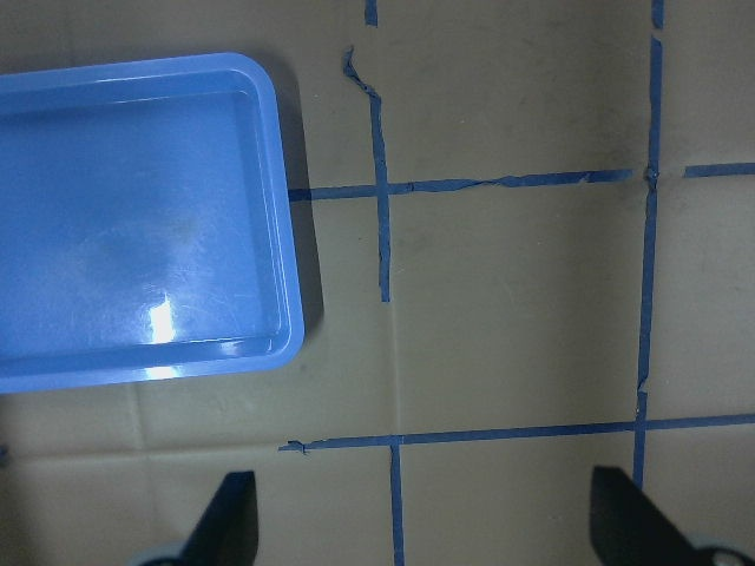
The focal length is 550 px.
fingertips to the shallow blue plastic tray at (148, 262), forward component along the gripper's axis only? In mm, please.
339
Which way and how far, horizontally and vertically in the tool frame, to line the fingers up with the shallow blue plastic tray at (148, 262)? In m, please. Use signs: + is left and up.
[0.222, 0.039]
